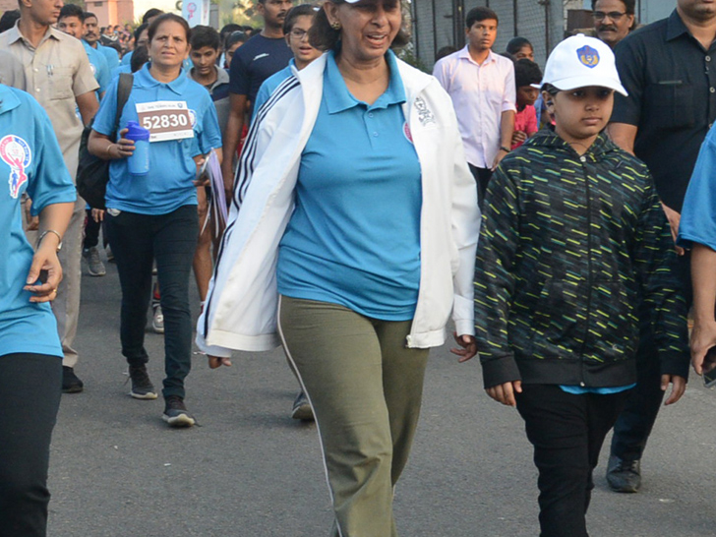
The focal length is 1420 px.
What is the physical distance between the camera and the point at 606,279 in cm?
423

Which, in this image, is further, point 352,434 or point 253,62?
point 253,62

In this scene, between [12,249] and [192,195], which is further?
[192,195]

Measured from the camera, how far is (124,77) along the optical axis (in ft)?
25.9

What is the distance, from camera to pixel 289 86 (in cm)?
427

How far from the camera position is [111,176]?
7777mm

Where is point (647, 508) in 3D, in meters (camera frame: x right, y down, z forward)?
(1.18, 0.98, 5.74)

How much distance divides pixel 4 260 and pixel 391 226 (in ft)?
3.63

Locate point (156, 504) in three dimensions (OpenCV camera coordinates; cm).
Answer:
(-83, 97, 584)

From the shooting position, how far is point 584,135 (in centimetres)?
426

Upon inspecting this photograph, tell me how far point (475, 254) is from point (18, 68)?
4.11 m

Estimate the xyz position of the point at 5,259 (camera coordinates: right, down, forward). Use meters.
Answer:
(-0.95, -0.02, 3.83)

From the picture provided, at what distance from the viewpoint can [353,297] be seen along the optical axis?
414 centimetres

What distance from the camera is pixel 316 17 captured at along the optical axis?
4372mm

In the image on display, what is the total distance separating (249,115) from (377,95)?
17.3 ft

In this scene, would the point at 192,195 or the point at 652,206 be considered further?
the point at 192,195

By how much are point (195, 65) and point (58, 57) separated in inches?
87.7

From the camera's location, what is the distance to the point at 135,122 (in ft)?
25.5

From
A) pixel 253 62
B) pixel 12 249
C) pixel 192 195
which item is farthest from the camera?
pixel 253 62

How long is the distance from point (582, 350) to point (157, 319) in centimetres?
633

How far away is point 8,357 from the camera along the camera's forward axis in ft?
12.4

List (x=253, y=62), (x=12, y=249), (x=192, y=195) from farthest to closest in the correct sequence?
1. (x=253, y=62)
2. (x=192, y=195)
3. (x=12, y=249)

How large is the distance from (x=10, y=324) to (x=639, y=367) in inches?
86.9
